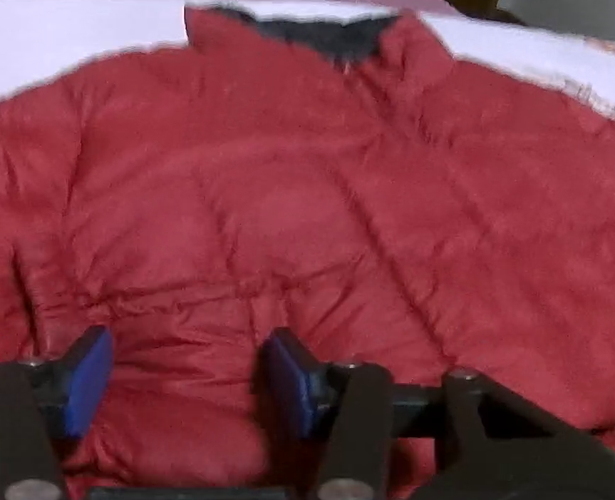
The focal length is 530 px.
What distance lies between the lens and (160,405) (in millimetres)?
119

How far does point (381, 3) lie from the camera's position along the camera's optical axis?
3.744 ft

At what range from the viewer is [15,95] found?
0.683ft

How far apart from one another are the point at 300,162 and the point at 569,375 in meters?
0.12

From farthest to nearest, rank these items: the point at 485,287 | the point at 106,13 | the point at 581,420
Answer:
the point at 106,13 → the point at 485,287 → the point at 581,420

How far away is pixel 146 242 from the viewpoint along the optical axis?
0.16m

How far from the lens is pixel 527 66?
40.5 cm

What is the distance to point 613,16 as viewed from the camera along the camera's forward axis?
210.6 centimetres

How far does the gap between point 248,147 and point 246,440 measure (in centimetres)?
12.4

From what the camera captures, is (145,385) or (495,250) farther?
(495,250)

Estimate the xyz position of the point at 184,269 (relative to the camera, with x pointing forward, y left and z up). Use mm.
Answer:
(154, 36, -6)

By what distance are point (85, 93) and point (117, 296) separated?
0.12 meters

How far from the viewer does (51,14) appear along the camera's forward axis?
0.32 meters

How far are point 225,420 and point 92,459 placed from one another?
0.03 meters

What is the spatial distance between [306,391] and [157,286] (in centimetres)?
6.3

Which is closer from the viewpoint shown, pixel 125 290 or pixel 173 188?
pixel 125 290

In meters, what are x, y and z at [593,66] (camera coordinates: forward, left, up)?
(0.456, -0.294, 0.170)

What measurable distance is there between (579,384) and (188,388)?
12.2 cm

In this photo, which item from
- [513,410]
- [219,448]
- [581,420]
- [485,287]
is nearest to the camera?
[513,410]

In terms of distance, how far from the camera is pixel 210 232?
0.547 ft

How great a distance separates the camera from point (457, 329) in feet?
0.51

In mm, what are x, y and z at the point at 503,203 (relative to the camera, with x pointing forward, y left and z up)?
(211, -82, 18)

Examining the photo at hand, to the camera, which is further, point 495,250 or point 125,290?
point 495,250
